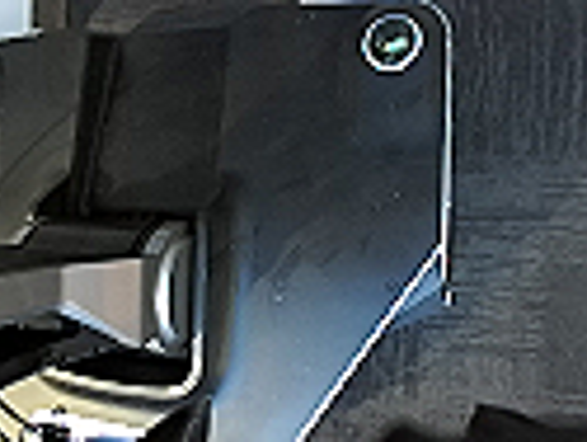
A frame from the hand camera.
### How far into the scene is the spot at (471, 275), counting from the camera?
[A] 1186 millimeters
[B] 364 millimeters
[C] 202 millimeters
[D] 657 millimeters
[D]

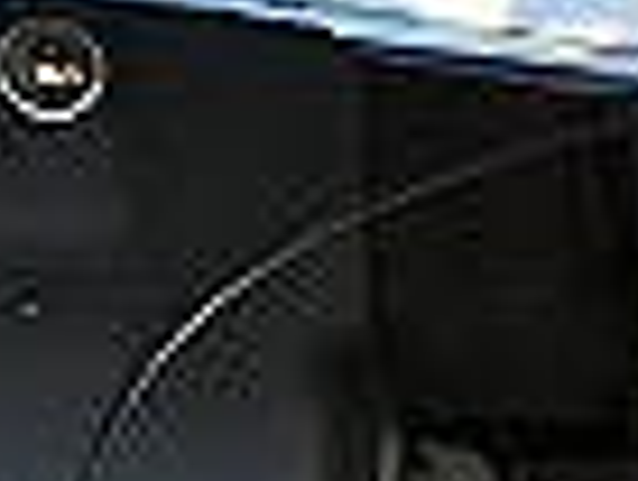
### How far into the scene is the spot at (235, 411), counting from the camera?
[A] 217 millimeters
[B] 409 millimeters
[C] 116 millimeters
[B]

